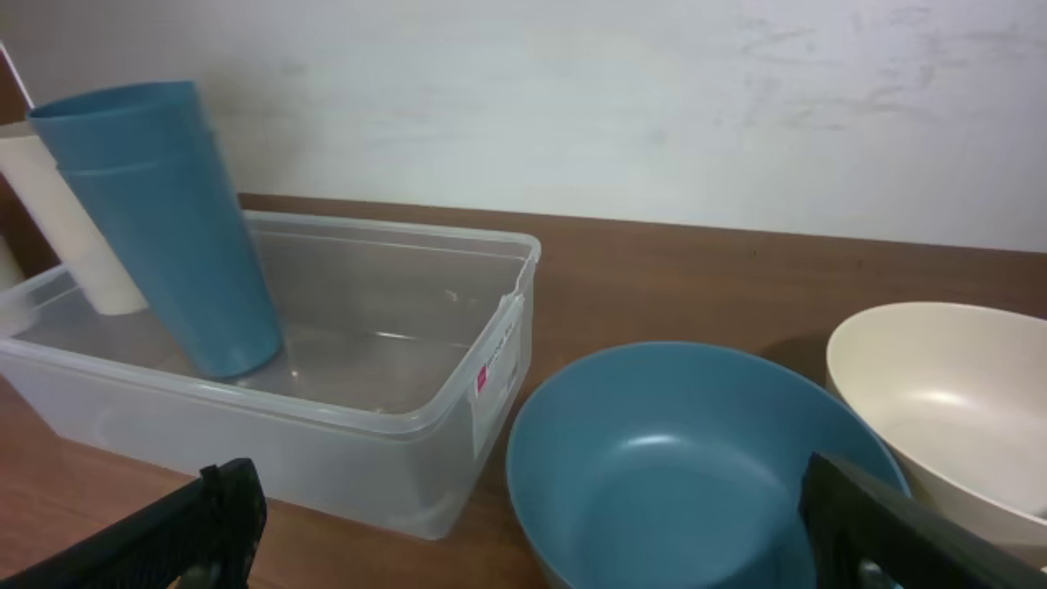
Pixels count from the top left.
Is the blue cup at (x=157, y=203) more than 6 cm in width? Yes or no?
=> yes
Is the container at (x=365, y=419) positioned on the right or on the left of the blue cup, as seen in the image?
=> right
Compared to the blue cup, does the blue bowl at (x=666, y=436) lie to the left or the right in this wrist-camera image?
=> right
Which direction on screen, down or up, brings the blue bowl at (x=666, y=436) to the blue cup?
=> up
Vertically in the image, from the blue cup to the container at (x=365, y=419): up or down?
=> down
